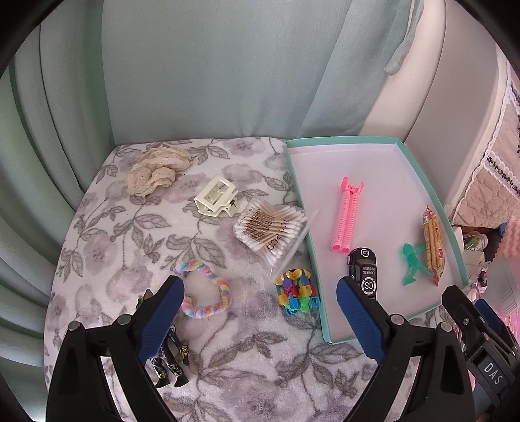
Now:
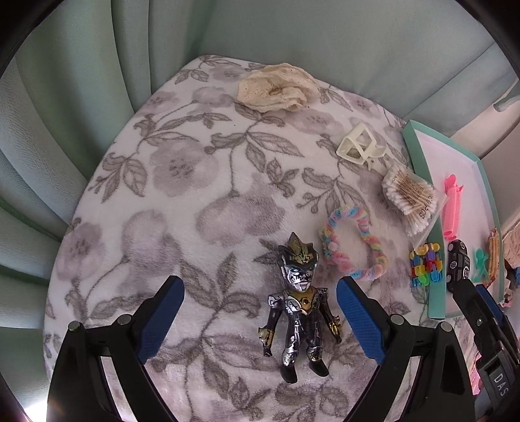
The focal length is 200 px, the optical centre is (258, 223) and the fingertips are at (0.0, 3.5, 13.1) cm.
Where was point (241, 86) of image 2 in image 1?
[129, 179]
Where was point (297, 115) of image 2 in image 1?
[172, 188]
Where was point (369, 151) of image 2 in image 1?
[220, 201]
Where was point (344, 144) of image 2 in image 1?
[199, 204]
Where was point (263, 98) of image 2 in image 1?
[143, 184]
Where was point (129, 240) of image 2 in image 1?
[78, 303]
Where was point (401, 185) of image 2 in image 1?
[250, 223]
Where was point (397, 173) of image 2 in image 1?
[247, 212]
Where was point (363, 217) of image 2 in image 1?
[200, 267]
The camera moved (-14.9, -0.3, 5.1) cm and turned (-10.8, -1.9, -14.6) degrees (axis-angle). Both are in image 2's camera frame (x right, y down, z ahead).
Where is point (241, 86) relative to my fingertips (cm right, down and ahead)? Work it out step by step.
In image 1: (129, 179)
Lens distortion: too large to triangulate
Depth by eye ~ 20.1 cm
Right of the camera ~ -2.1 cm
Down from the camera ~ -16.7 cm
From the fingertips = (right, down, depth) - fingertips = (-2.1, -16.7, 20.1) - (0.0, 3.5, 13.1) = (-2.1, -20.2, 7.0) cm
Between the fingers? no
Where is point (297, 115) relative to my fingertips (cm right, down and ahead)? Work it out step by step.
In image 1: (172, 188)
Lens distortion: too large to triangulate
Depth by eye ~ 22.4 cm
Right of the camera ~ 4.9 cm
Down from the camera ~ -13.7 cm
From the fingertips = (right, down, depth) - fingertips = (4.9, -13.7, 22.4) - (0.0, 3.5, 13.1) = (4.9, -17.2, 9.3) cm
Between the fingers? no
